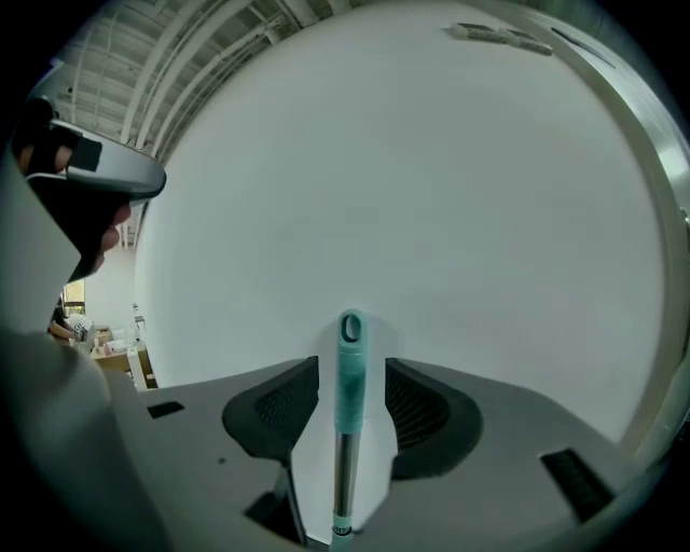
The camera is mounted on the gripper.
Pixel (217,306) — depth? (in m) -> ~0.194 m
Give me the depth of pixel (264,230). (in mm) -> ~168 mm
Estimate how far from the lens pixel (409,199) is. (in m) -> ~0.118 m
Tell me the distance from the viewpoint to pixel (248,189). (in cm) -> ~18.4 cm
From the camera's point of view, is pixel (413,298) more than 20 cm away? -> no
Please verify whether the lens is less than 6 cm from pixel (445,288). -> no
